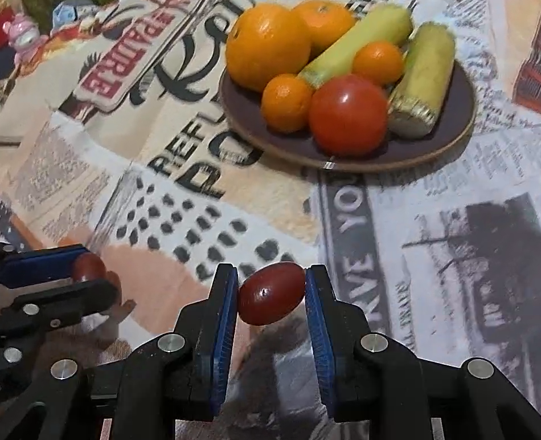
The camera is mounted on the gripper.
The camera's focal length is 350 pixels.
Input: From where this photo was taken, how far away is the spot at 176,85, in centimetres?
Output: roughly 28.4 centimetres
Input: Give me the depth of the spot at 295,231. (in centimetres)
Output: roughly 19.3 centimetres
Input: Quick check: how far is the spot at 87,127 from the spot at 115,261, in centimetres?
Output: roughly 14.6 centimetres
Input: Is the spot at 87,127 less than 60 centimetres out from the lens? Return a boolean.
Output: true
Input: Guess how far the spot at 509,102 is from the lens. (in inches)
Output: roughly 8.7 inches
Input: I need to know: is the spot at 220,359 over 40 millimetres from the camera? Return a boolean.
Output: true
